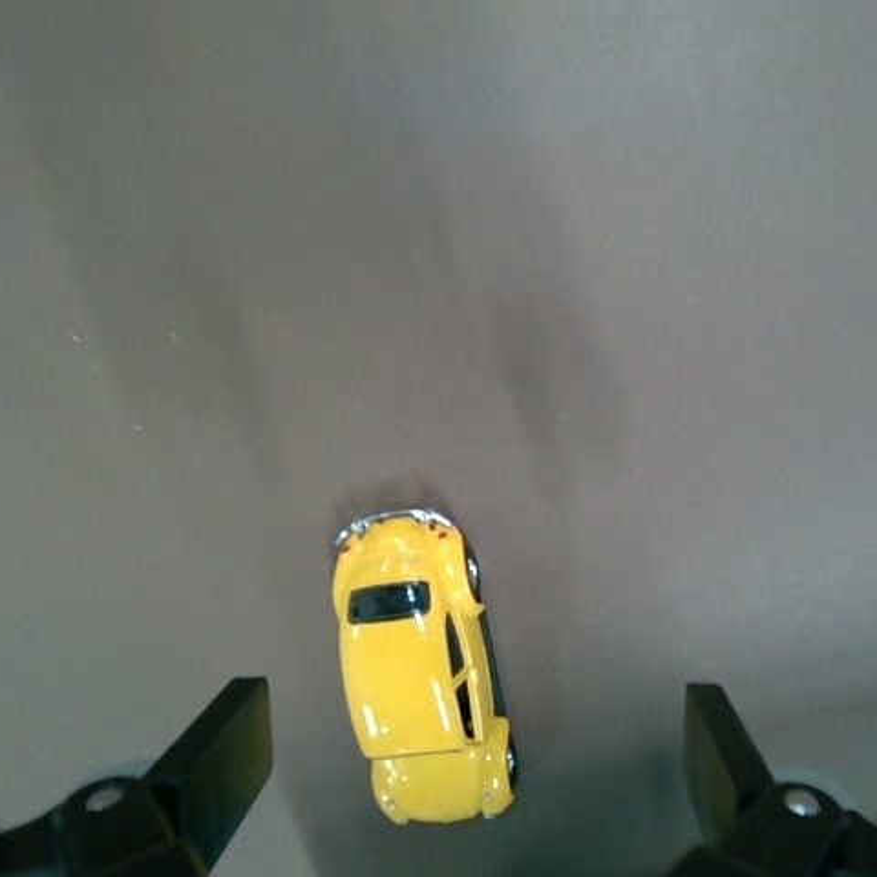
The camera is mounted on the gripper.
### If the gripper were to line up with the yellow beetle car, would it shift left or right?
left

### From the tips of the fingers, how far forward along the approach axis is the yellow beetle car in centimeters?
5.1 cm

